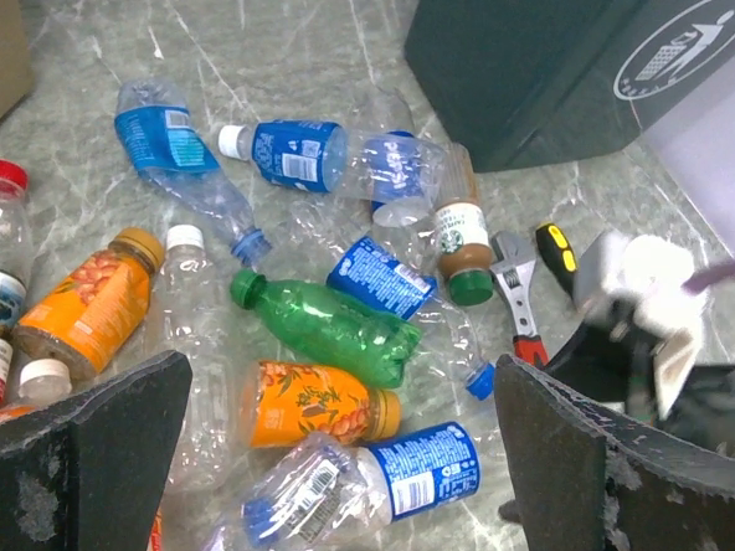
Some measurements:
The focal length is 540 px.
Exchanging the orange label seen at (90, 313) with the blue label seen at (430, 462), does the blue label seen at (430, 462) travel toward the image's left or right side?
Left
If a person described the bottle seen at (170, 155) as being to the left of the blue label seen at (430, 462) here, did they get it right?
Yes
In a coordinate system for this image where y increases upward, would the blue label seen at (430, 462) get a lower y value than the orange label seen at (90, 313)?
Yes
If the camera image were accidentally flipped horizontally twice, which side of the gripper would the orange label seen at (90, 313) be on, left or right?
Left
